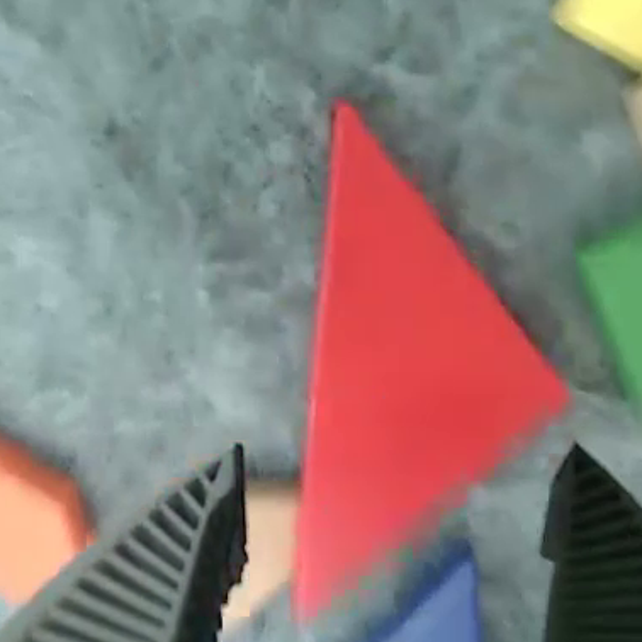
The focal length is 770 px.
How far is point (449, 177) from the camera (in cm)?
13.9
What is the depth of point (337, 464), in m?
0.145
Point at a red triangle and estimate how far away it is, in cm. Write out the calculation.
Location: (430, 384)
Edge pixels: (314, 360), (561, 382)
Size in the image = sqrt((561 - 314)^2 + (382 - 360)^2) = 248 px
True size ≈ 4.6 cm
Distance = focal length * true size / size in the image = 770 * 4.6 / 248 = 14.3 cm
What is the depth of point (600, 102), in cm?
13.5
